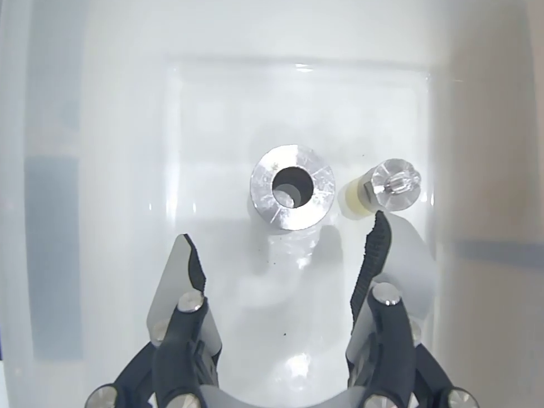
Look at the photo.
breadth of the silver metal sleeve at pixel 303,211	1.5 inches
